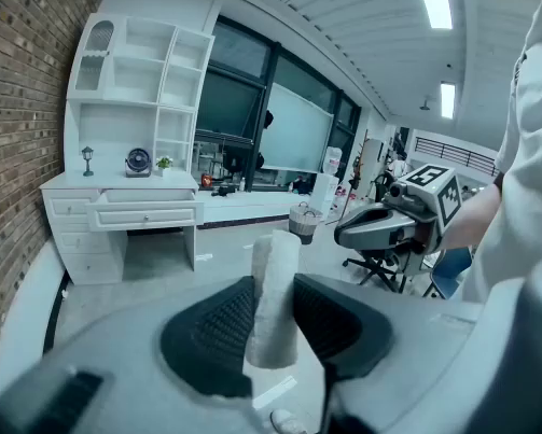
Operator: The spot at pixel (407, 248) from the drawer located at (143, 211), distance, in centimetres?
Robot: 93.3 cm
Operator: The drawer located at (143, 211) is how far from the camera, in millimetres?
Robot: Roughly 663 mm from the viewpoint.
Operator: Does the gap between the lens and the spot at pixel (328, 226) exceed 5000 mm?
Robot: No
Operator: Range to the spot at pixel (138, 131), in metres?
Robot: Roughly 1.015 m from the viewpoint.
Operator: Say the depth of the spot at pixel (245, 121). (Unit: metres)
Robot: 1.886 m or so.
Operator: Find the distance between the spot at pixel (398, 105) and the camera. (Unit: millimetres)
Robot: Somewhere near 2570 mm.
